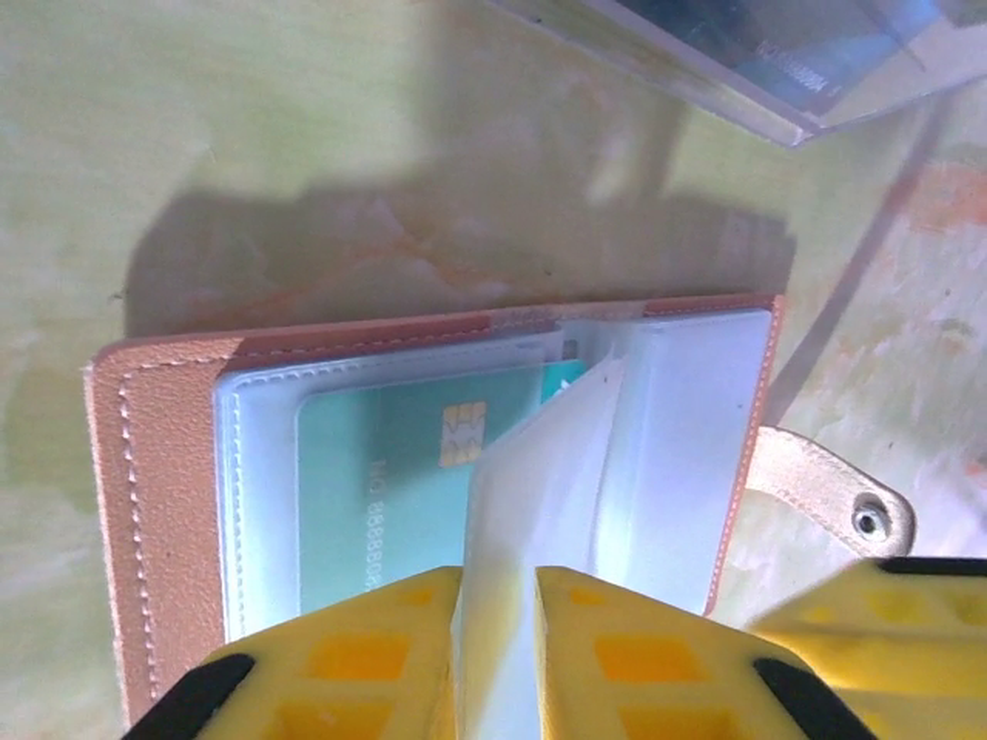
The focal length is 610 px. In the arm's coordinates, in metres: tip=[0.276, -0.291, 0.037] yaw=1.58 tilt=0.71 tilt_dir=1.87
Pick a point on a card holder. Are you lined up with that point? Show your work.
Card holder: pixel (154, 509)
Spot straight below the gripper: (497, 556)
Error right in the image: about -0.043 m
Error up in the image: about 0.012 m
Image right, in the arm's axes = (cos(yaw), sin(yaw)) = (cos(1.58), sin(1.58)) = (-0.009, 1.000)
Image up, in the arm's axes = (-sin(yaw), cos(yaw)) = (-1.000, -0.009)
Move = error right * image right + error up * image up = -0.043 * (-0.009, 1.000) + 0.012 * (-1.000, -0.009) = (-0.012, -0.043) m
New position = tip + move = (0.276, -0.291) + (-0.012, -0.043) = (0.264, -0.334) m
Length of the move = sqrt((-0.012)^2 + (-0.043)^2) = 0.045 m
Lined up (within 0.02 m)? 0.045 >= 0.02, so no
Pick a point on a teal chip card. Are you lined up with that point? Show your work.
Teal chip card: pixel (386, 477)
Spot straight below the gripper: (497, 556)
Error right in the image: about -0.013 m
Error up in the image: about 0.012 m
Image right, in the arm's axes = (cos(yaw), sin(yaw)) = (cos(1.58), sin(1.58)) = (-0.009, 1.000)
Image up, in the arm's axes = (-sin(yaw), cos(yaw)) = (-1.000, -0.009)
Move = error right * image right + error up * image up = -0.013 * (-0.009, 1.000) + 0.012 * (-1.000, -0.009) = (-0.012, -0.013) m
New position = tip + move = (0.276, -0.291) + (-0.012, -0.013) = (0.264, -0.304) m
Length of the move = sqrt((-0.012)^2 + (-0.013)^2) = 0.018 m
Lined up (within 0.02 m)? 0.018 < 0.02, so yes
